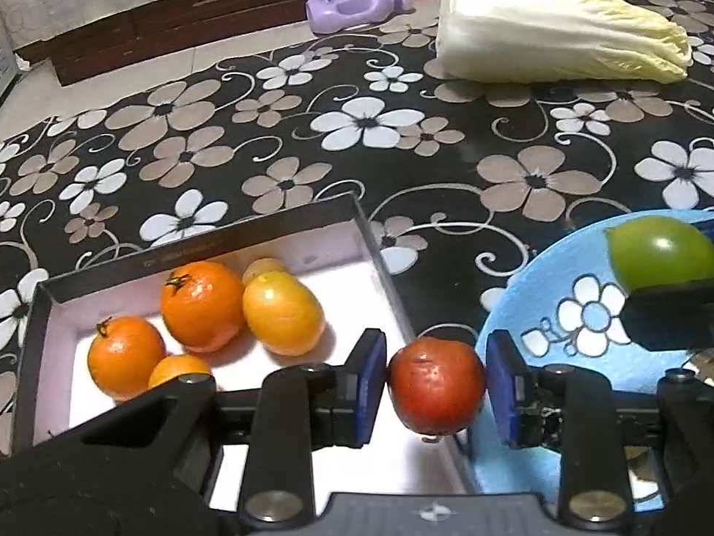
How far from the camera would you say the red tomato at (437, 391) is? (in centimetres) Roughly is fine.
14 cm
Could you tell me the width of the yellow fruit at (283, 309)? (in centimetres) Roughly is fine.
4 cm
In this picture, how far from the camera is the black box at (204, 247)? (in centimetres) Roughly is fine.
24 cm
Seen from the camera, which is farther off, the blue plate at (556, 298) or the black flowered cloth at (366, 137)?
the black flowered cloth
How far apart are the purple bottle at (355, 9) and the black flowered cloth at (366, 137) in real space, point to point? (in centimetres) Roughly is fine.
132 cm
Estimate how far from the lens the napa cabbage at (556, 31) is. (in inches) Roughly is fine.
15 in
